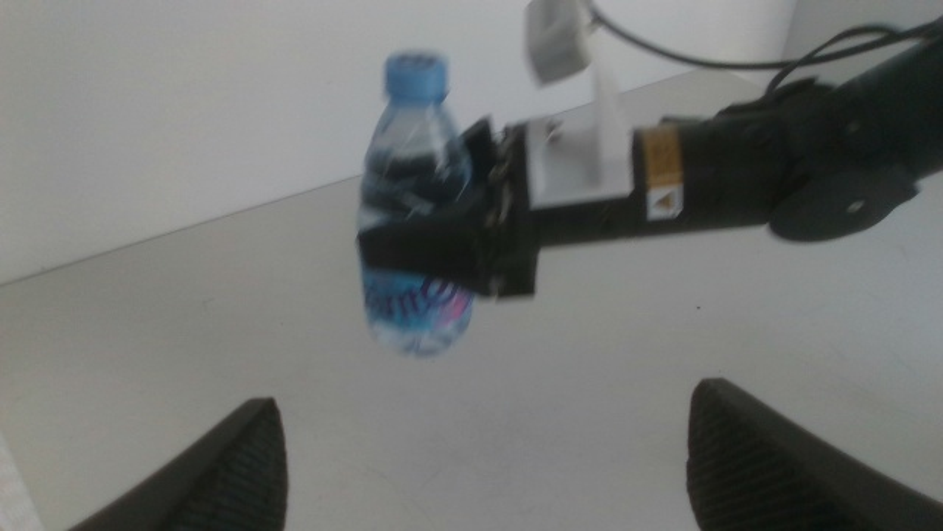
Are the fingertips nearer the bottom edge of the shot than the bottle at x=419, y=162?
Yes
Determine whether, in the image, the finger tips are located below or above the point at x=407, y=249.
Below
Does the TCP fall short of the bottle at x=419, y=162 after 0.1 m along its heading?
Yes
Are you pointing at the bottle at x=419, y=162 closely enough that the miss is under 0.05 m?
Yes
